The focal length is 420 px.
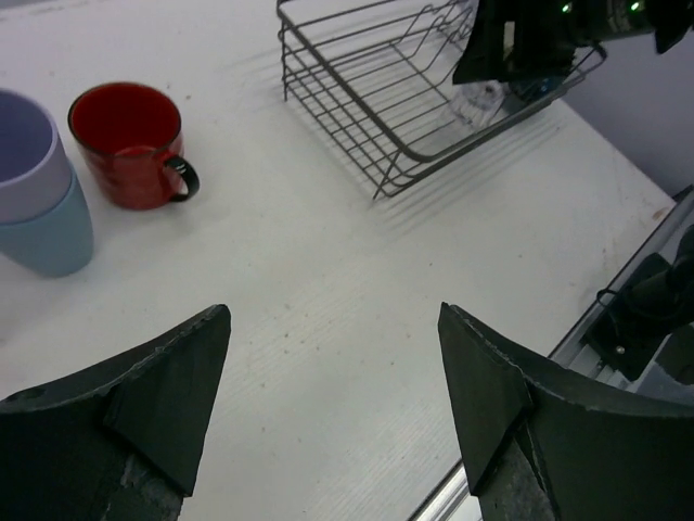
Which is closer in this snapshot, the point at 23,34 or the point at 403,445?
the point at 403,445

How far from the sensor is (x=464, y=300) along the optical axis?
46.6 centimetres

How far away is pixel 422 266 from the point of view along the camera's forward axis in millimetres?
472

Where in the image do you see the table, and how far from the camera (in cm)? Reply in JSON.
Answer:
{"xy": [325, 251], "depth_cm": 44.8}

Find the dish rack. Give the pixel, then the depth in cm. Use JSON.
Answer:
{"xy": [347, 119], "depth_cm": 54.5}

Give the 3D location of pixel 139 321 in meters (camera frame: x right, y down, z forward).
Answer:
(-0.188, 0.051, 0.368)

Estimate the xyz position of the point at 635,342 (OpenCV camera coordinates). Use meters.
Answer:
(0.326, 0.091, 0.484)

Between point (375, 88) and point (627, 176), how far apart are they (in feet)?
1.365

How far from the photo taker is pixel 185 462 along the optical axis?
0.106 meters

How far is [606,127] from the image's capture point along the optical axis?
713mm

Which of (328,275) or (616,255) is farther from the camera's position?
(616,255)

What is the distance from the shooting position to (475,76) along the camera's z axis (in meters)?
0.442

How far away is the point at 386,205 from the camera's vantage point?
0.498 metres

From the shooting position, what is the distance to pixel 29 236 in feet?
0.957

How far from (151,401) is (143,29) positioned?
58.8 cm

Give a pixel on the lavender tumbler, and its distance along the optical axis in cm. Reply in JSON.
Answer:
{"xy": [25, 152], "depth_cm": 30.5}

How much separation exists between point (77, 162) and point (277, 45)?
305 mm

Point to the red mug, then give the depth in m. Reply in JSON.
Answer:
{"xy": [128, 141], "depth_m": 0.419}

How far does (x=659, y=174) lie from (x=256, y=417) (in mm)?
733

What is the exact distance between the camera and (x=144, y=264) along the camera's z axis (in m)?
0.392

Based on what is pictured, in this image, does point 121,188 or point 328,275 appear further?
point 328,275
